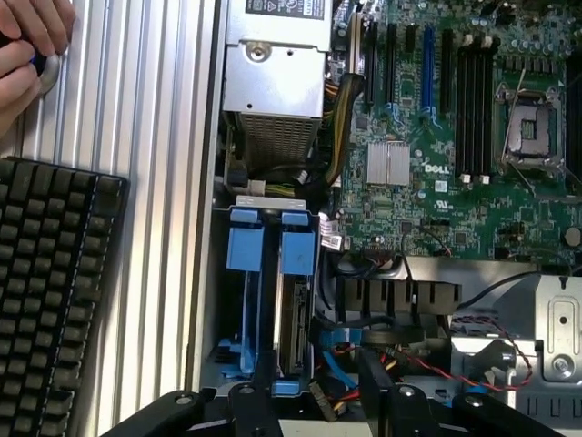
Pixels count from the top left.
distance from the disk at x=296, y=319 to the spot at pixel x=156, y=316 ... 20.8 cm
the spot at pixel x=156, y=316 depth ... 37.4 cm
the disk at x=296, y=319 z distance from camera ... 22.8 cm
